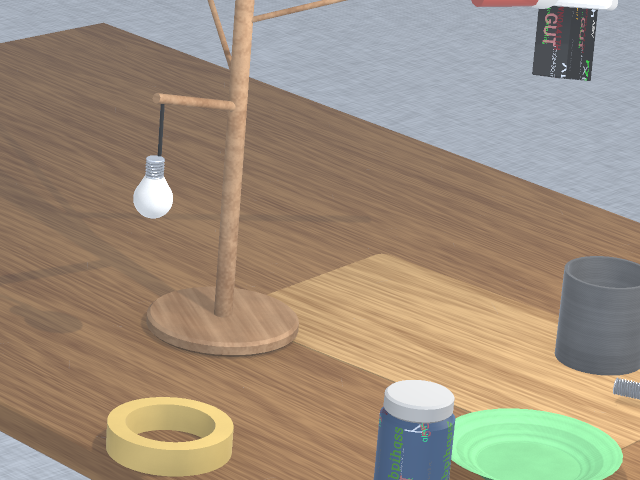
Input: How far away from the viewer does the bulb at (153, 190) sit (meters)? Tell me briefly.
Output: The bulb at (153, 190) is at a depth of 2.46 metres.
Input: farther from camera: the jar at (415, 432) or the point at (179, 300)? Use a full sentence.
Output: Of the jar at (415, 432) and the point at (179, 300), the camera is farther from the point at (179, 300).
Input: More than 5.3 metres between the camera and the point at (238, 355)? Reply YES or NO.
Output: NO
